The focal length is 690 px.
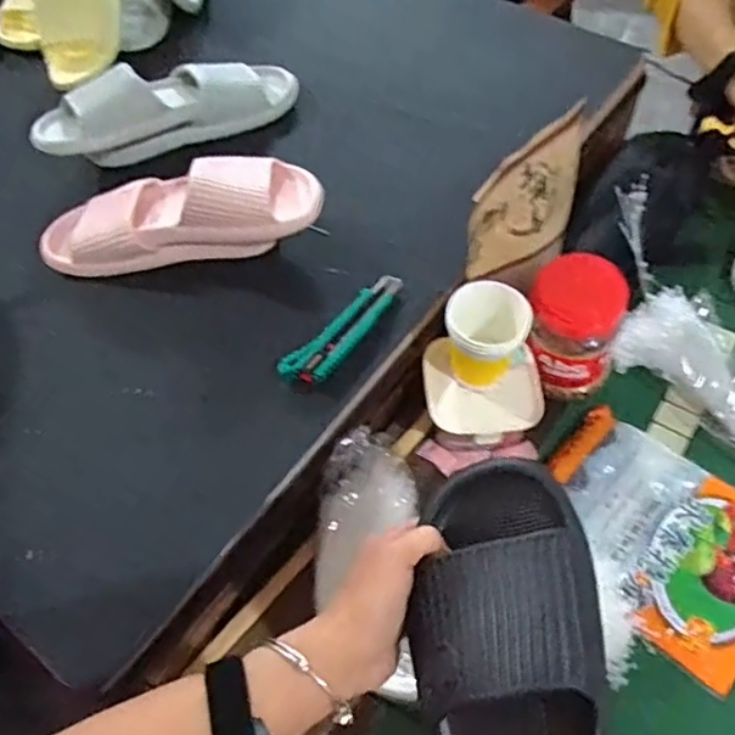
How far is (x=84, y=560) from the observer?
2.552 feet

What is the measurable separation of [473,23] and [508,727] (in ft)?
3.372

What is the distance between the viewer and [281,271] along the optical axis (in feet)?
2.744

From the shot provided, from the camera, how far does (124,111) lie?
79.4 cm

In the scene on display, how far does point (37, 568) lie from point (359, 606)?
0.503 meters

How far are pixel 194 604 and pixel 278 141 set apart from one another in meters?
0.578

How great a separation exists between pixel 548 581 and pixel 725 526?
37.3cm

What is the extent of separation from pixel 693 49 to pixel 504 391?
0.536 m

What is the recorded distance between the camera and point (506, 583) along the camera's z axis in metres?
0.368

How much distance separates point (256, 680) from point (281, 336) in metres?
0.571

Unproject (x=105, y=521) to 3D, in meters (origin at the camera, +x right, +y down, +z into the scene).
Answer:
(-0.301, 0.176, 0.789)

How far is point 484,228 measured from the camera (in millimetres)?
651

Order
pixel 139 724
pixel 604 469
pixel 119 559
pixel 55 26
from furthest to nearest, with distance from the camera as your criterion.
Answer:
pixel 55 26 → pixel 119 559 → pixel 604 469 → pixel 139 724

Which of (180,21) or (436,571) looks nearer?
(436,571)

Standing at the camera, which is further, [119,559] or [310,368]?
[119,559]

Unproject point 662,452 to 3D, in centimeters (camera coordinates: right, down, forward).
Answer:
(29.3, 8.4, 68.3)

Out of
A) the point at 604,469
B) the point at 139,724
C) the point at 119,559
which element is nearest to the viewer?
the point at 139,724

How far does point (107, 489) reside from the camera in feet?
2.567

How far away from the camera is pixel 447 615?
373mm

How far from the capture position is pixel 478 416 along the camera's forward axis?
677mm

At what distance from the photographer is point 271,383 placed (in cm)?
89.4

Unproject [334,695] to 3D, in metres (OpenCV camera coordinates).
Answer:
(-0.018, 0.175, 0.367)

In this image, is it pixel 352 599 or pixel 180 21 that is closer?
pixel 352 599
